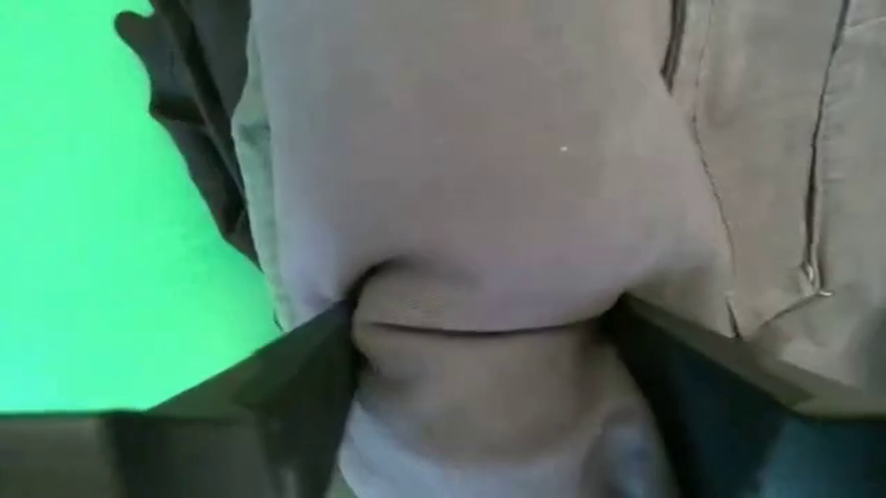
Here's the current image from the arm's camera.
What side-to-side motion aligns the claw with the black garment at (x=186, y=42)?
[1] 0.094 m to the right
[2] 0.094 m to the left
Answer:
2
how far is the hand from the grey garment at (x=490, y=180) at the finger tips
[1] 0.055 m
[2] 0.027 m
[3] 0.019 m
[4] 0.038 m
Answer:
4
Which vertical way does the arm shift, in its camera's picture, to aim straight at the black garment at (x=186, y=42)?
[1] up
[2] down
Answer:
1
How far does the TCP still need to travel forward to reach the level of the black garment at (x=186, y=42)?
[1] 0.103 m
[2] 0.062 m
Answer:
2
